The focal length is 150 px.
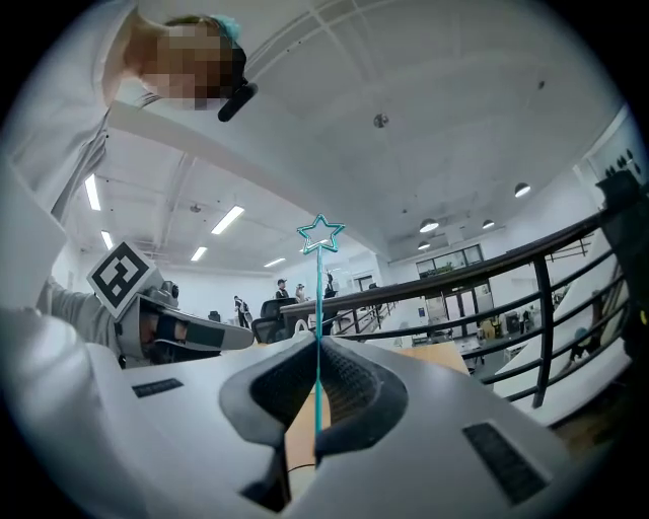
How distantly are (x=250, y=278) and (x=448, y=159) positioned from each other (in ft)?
25.959

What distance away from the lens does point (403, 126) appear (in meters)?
2.017

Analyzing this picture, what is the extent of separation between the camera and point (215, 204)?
3.053m

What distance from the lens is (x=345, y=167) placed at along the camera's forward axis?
2878 millimetres

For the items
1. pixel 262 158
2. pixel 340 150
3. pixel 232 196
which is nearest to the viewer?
pixel 262 158

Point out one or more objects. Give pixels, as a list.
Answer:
- stick (318, 304)

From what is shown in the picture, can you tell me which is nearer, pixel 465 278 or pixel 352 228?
pixel 465 278

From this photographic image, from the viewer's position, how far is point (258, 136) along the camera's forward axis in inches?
45.86

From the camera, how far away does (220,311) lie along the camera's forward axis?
521.0 centimetres

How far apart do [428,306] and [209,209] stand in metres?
8.641

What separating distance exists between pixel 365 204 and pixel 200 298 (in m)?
6.576

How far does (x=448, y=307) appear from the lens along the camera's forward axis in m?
5.481

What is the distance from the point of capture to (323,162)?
233.2 centimetres

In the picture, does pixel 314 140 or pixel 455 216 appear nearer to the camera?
pixel 314 140

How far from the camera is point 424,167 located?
2.942 meters

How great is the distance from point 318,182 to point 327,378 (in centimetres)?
226.3

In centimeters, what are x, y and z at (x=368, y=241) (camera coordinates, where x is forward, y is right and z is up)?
(367.8, 111.2, 47.2)

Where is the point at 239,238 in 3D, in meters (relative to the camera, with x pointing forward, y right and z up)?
(4.759, -2.820, 0.747)
